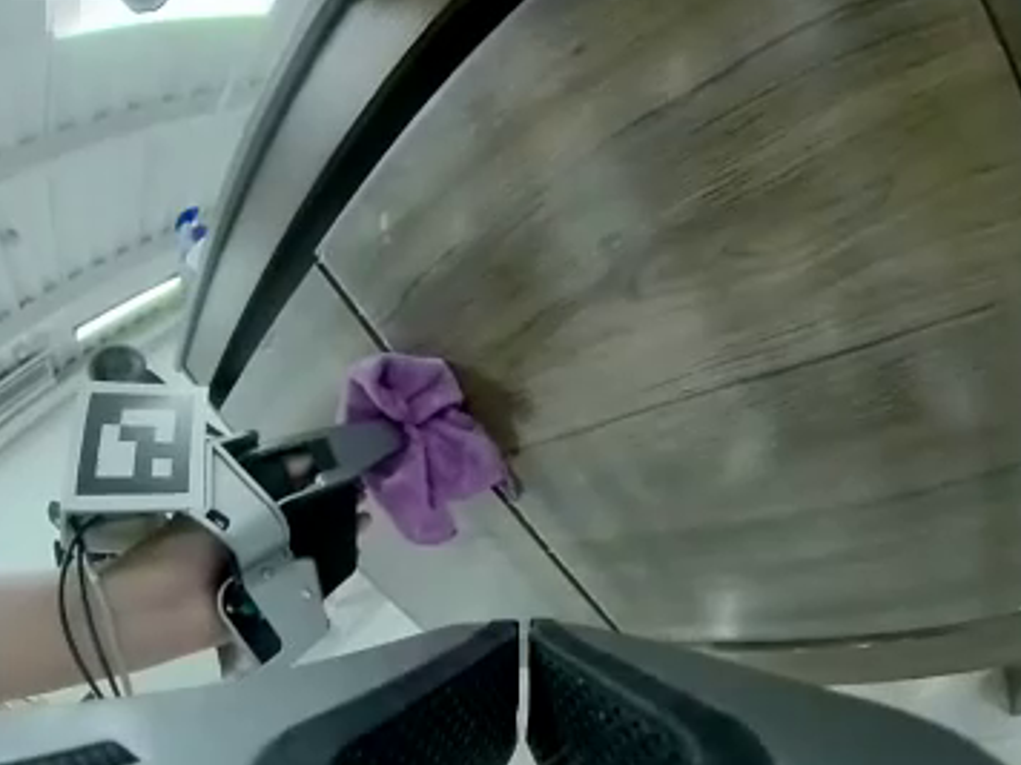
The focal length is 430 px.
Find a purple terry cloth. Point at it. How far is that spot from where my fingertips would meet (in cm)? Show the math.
Where the fingertips would meet: pixel (499, 614), depth: about 10.7 cm
Purple terry cloth: pixel (445, 459), depth: about 28.8 cm
Forward = object depth - fingertip depth = 28.8 - 10.7 = 18.1 cm
Right of the fingertips: about -4.7 cm
Down from the fingertips: about -2.0 cm
Distance = sqrt(forward^2 + right^2 + down^2) = sqrt(18.1^2 + (-4.7)^2 + (-2.0)^2) = 18.8 cm
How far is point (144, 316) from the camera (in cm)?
366.9
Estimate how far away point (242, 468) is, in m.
0.198
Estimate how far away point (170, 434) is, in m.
0.170
